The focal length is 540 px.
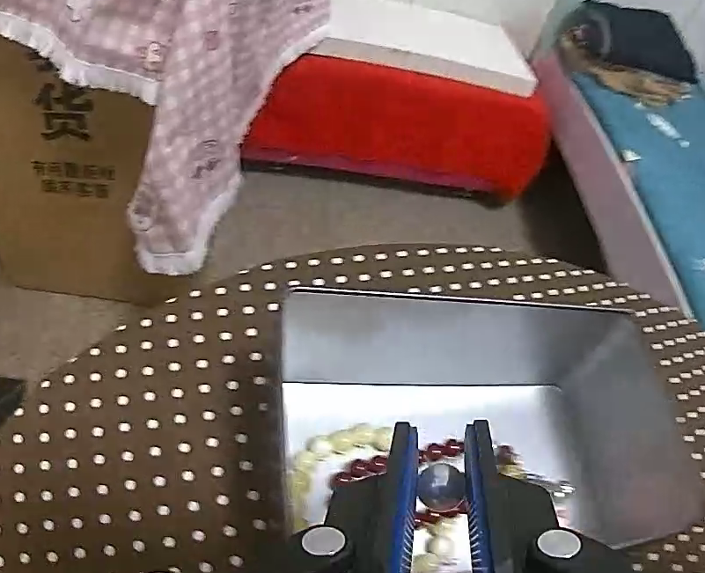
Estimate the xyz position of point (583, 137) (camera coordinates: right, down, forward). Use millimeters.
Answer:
(526, -353, 1154)

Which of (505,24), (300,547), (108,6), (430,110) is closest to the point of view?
(300,547)

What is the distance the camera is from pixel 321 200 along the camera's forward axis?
1322mm

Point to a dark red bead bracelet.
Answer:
(358, 472)

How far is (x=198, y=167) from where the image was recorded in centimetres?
66.0

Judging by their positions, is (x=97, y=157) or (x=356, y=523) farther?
(x=97, y=157)

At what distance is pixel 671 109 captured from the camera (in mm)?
1224

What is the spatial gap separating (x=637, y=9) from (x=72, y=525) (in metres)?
1.58

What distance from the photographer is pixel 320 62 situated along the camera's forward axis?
42.70 inches

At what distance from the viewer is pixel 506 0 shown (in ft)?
4.28

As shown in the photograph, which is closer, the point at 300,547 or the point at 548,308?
the point at 300,547

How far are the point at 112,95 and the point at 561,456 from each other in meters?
0.73

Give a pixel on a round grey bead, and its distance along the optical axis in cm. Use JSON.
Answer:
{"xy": [439, 489], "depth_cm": 12.3}

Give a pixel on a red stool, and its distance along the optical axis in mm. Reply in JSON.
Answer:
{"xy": [398, 127], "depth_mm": 1209}

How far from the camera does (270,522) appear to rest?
0.627 ft

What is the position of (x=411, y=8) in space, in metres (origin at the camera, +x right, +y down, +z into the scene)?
(0.129, -0.726, 1.285)

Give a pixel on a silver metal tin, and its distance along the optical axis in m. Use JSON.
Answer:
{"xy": [628, 408], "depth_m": 0.199}

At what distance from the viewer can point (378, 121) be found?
3.920 ft

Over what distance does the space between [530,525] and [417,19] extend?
1.36 meters

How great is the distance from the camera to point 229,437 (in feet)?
0.69

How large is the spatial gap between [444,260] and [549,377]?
8.8cm
